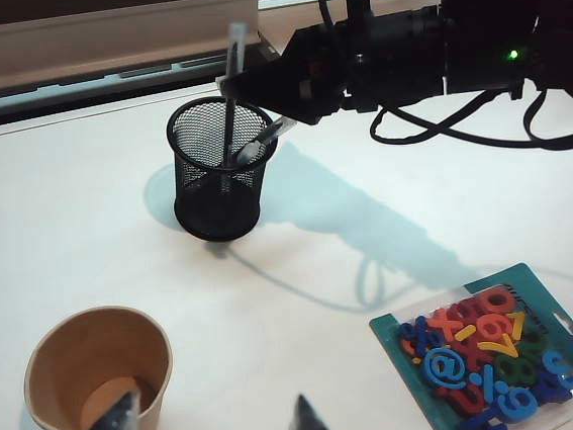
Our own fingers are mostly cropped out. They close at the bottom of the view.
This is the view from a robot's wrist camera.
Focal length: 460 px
Query: aligned with the pen seen at [228, 96] within 3 centimetres?
Result: yes
Query: How much further along its pointing direction must the tool tip go to reach the level of the pen seen at [228, 96]? [centimeters]
Result: 28.7
Query: Fingertips to the paper cup seen at [97, 379]: how far? [centimeters]
Result: 25.7
